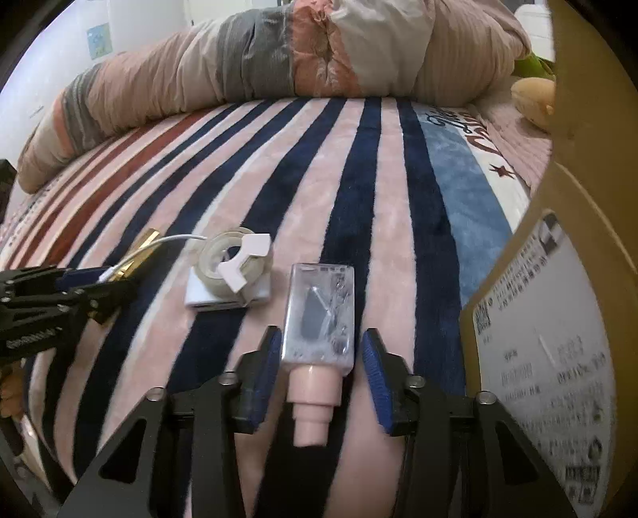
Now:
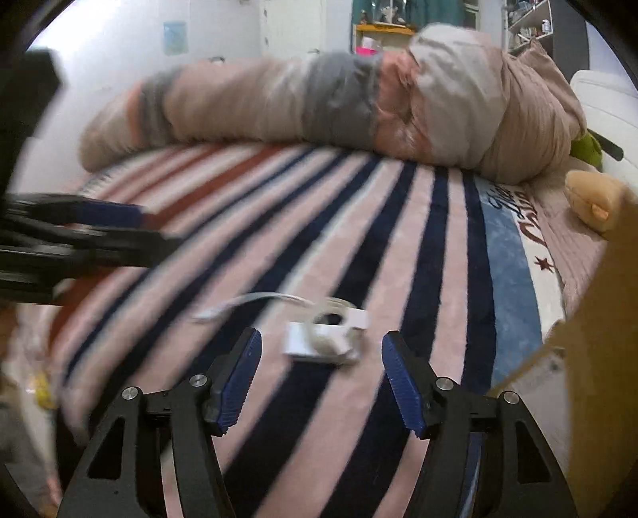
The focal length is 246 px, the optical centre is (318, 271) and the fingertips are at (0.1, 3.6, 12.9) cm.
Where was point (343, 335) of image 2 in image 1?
[239, 268]
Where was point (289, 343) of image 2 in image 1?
[185, 289]
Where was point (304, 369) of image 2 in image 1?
[213, 318]
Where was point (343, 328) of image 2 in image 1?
[238, 260]
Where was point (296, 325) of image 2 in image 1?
[193, 269]
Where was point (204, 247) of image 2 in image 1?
[117, 220]
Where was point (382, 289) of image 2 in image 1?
[298, 211]
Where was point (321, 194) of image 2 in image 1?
[235, 140]
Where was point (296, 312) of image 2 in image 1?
[198, 255]
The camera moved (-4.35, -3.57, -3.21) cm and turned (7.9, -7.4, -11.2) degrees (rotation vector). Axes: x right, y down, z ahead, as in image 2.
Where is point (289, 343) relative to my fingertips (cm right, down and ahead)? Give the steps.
Same point in image 1: (185, 289)
Lens distortion: too large to triangulate
Estimated depth ≈ 17.1 cm
Right of the camera ≈ -2.1 cm
Down from the camera ≈ 5.2 cm
Offset = (right, down, depth) − fingertips = (-2.1, 5.2, 17.1) − (0.1, 3.6, 12.9) = (-2.2, 1.6, 4.2) cm
Would closing now pinch that exact spot? no
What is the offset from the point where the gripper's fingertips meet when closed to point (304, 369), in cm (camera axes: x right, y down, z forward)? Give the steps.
Same point in image 1: (213, 318)
Lens distortion: too large to triangulate
Estimated depth ≈ 16.6 cm
Right of the camera ≈ -1.0 cm
Down from the camera ≈ 7.0 cm
Offset = (right, down, depth) − fingertips = (-1.0, 7.0, 16.6) − (0.1, 3.6, 12.9) = (-1.1, 3.4, 3.7) cm
Would closing now pinch that exact spot? no
